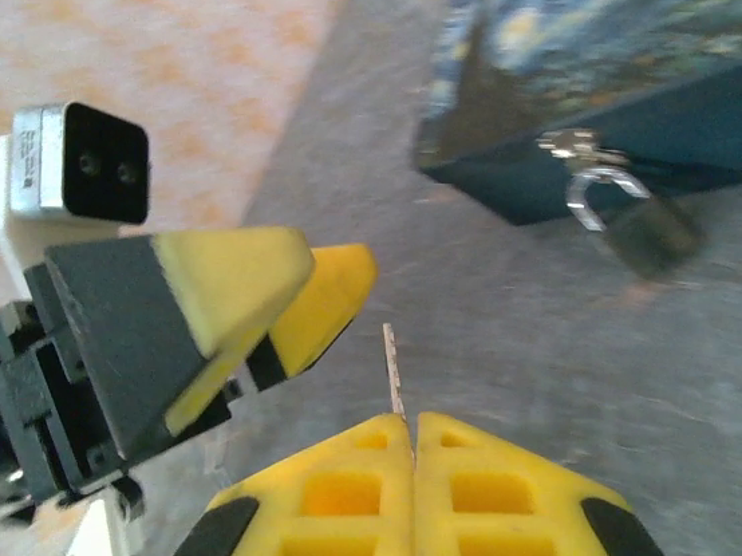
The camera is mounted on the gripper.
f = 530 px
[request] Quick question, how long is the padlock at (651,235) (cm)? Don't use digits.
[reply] Six centimetres.
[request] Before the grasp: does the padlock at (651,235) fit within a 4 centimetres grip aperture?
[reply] Yes.
